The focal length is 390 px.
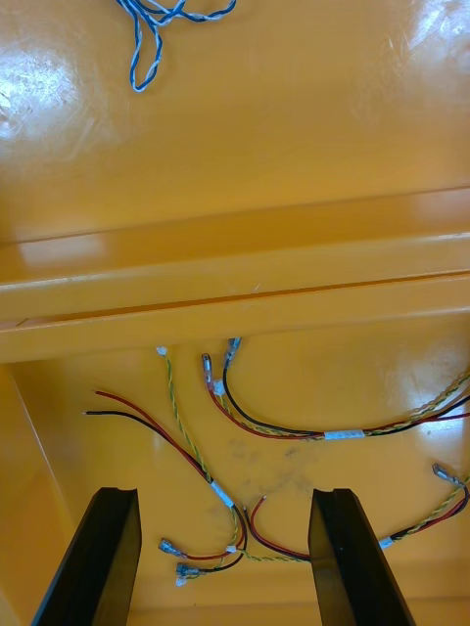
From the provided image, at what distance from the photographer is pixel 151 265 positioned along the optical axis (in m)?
0.138

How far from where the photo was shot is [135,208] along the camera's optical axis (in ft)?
0.627

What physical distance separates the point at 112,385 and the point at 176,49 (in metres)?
0.176

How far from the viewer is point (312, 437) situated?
0.237m

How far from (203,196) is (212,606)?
31.9cm

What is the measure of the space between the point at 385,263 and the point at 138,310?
3.49 inches

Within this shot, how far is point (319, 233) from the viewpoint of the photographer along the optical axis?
0.146 metres

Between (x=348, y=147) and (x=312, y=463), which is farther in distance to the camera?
(x=312, y=463)

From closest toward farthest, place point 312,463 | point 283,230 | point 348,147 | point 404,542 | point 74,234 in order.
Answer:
1. point 283,230
2. point 348,147
3. point 74,234
4. point 312,463
5. point 404,542

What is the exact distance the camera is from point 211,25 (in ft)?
0.525

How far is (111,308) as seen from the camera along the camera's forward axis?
14.2 cm

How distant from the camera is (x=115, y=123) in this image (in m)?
0.176

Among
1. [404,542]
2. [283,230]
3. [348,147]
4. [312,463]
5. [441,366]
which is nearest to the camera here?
[283,230]

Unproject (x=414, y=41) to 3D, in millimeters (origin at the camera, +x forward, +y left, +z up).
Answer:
(160, -79, 114)

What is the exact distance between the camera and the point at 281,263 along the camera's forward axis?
0.438ft

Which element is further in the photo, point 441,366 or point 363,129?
point 441,366

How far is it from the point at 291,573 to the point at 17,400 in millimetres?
235

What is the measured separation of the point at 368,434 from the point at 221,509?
113mm

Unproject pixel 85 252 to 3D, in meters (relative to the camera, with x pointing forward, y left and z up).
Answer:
(0.166, 0.060, 0.026)

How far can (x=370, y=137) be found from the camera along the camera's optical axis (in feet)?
0.573

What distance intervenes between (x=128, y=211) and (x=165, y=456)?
15.4 centimetres

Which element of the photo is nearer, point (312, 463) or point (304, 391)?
point (304, 391)

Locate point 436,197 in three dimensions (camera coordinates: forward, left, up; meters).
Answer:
(0.177, -0.097, 0.054)
